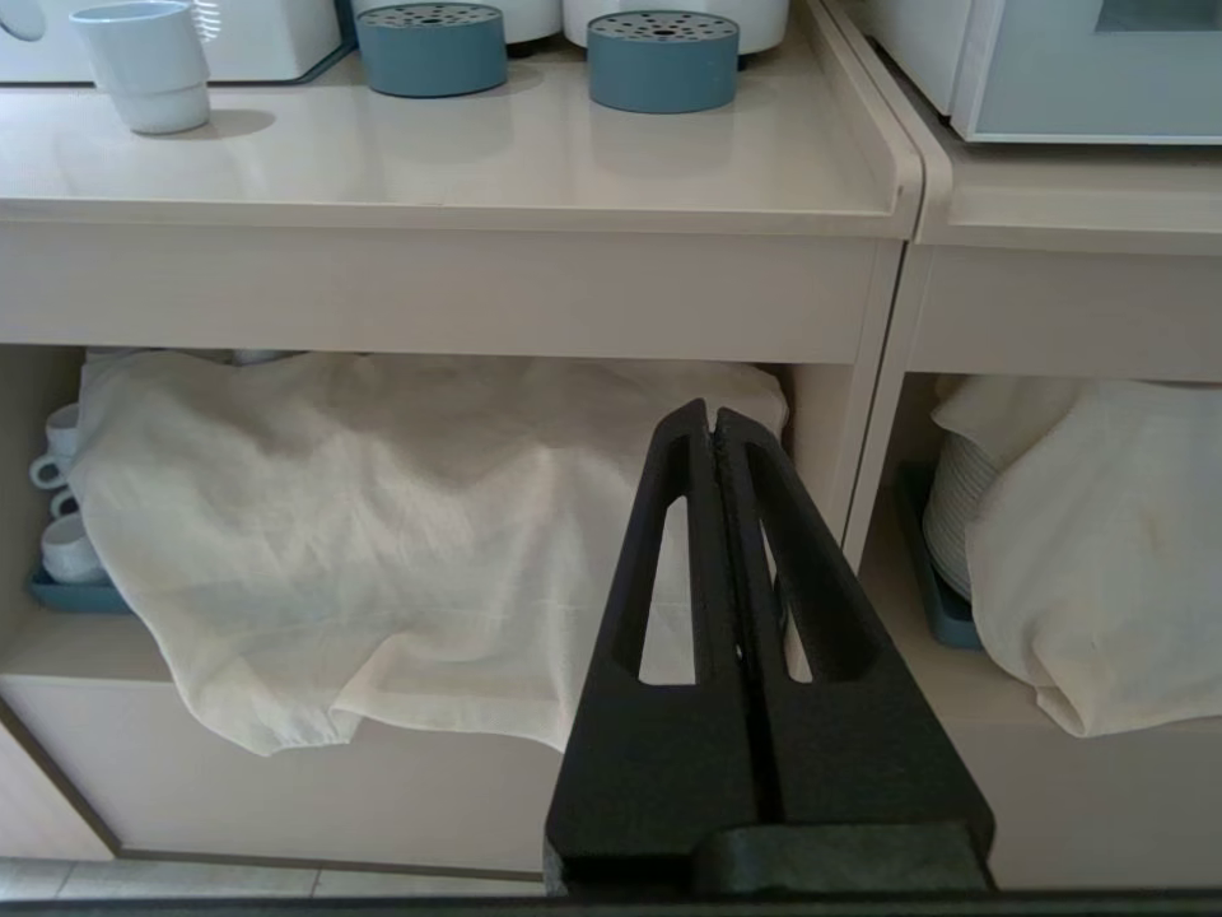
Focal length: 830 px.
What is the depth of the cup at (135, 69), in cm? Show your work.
Real span ≈ 7.2 cm
Endpoints: (96, 80), (203, 51)
Span in pixels = √((203 - 96)² + (80 - 51)²) = 111 px
Depth = focal length · real span / span in pixels = 830 · 7.2 / 111 = 53.8 cm
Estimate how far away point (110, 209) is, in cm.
49.7
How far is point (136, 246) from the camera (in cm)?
51.2
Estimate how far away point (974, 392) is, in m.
0.751
